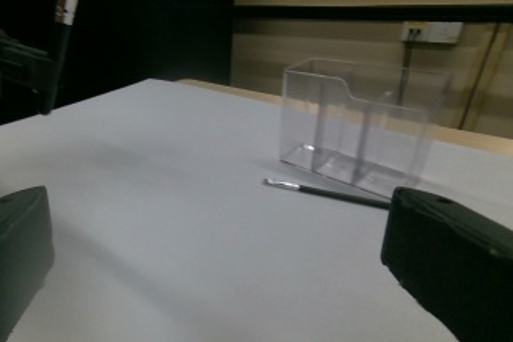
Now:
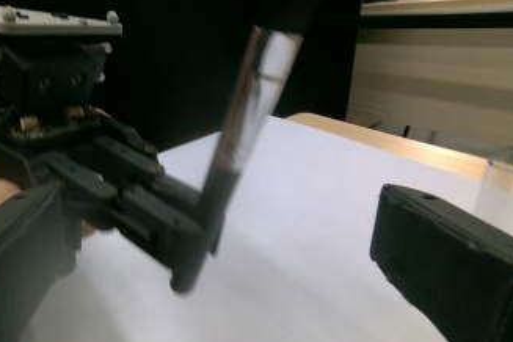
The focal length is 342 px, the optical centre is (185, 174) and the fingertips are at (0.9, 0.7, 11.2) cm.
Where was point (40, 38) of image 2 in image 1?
out of view
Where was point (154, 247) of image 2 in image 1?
[24, 75]
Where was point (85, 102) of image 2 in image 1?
out of view
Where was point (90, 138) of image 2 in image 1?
out of view
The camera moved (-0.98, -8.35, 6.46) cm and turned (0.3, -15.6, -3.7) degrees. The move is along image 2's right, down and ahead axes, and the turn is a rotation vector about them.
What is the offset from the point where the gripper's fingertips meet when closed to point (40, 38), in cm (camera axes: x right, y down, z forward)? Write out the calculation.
Same point in image 1: out of view, so can't triangulate
Estimated depth: about 17.2 cm
Right of the camera = (x - centre x) * depth / focal length = (40 - 185) * 17.2 / 342 = -7.3 cm
Down from the camera = (y - centre y) * depth / focal length = (38 - 174) * 17.2 / 342 = -6.8 cm
Offset = (right, down, depth) - fingertips = (-7.3, -6.8, 17.2) - (0.9, 0.7, 11.2) = (-8.2, -7.5, 6.0) cm
Between the fingers? no
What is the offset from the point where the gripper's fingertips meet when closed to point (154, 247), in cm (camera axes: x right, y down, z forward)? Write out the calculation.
Same point in image 1: (24, 75)
Lens distortion: small
Corrected for the turn = (24, 75) rotated by (-0.3, 15.6, 3.7) degrees = (133, 78)
Parallax in y = 78 - 247 = -169 px
Pixels from centre = 78 - 174 = -96 px
Depth = (focal length * move down - pixels from centre * move ahead) / parallax = (342 * (-8.35) - (-96) * 6.46) / (-169) = (-2855.7 - (-620.16)) / (-169) = -2235.54 / (-169) = 13.2 cm
Right of the camera = (x - centre x) * depth / focal length = (154 - 185) * 13.2 / 342 = -1.2 cm
Down from the camera = (y - centre y) * depth / focal length = (247 - 174) * 13.2 / 342 = 2.8 cm
Offset = (right, down, depth) - fingertips = (-1.2, 2.8, 13.2) - (0.9, 0.7, 11.2) = (-2.1, 2.1, 2.0) cm
Between the fingers? no
